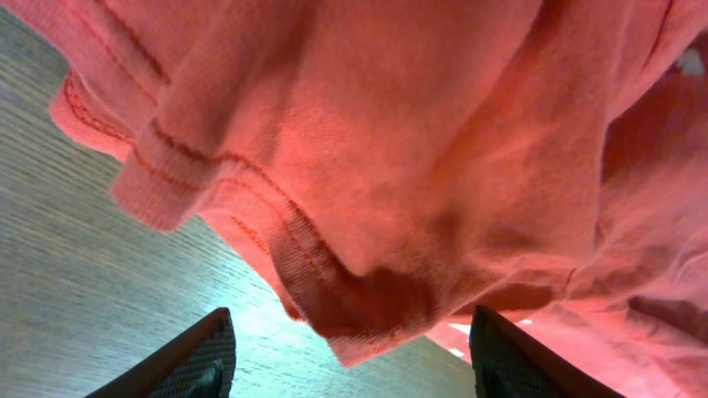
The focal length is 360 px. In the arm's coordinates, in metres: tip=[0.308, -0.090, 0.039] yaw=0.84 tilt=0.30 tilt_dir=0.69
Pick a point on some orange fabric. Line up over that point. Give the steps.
Orange fabric: pixel (389, 137)
Spot straight below the gripper: (351, 326)
Error right in the image ~ 0.009 m
Error up in the image ~ 0.052 m
Image right, in the arm's axes = (cos(yaw), sin(yaw)) = (cos(0.84), sin(0.84)) = (0.667, 0.745)
Image up, in the arm's axes = (-sin(yaw), cos(yaw)) = (-0.745, 0.667)
Move = error right * image right + error up * image up = 0.009 * (0.667, 0.745) + 0.052 * (-0.745, 0.667) = (-0.033, 0.041) m
Goal = tip + move = (0.308, -0.090) + (-0.033, 0.041) = (0.275, -0.049) m
Length of the move = sqrt((-0.033)**2 + 0.041**2) = 0.053 m
Lined up before moving (within 0.02 m)? 0.053 >= 0.02, so no
